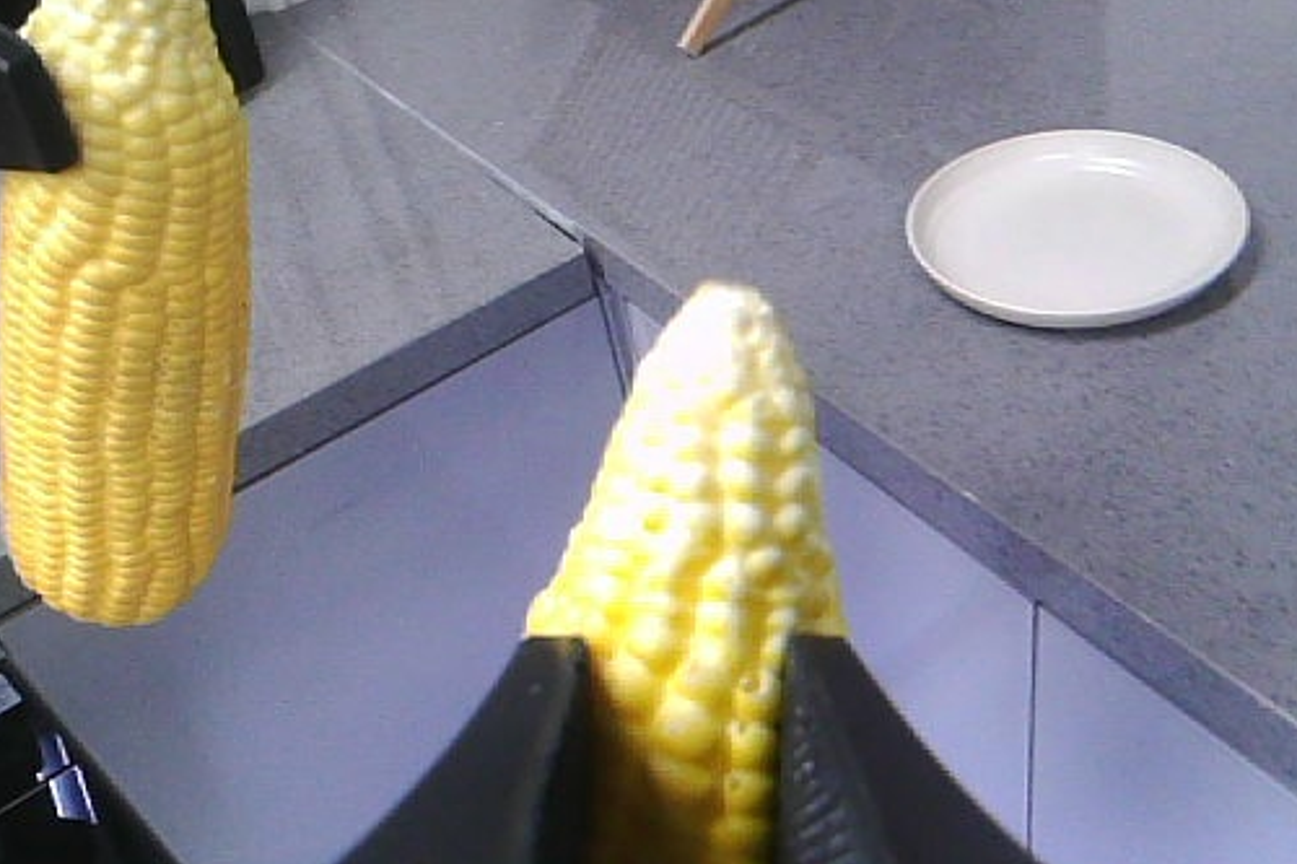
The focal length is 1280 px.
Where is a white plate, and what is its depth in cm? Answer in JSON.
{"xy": [1080, 224], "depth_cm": 82.8}
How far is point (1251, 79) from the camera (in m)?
0.917
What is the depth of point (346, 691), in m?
1.031
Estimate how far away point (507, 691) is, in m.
0.101
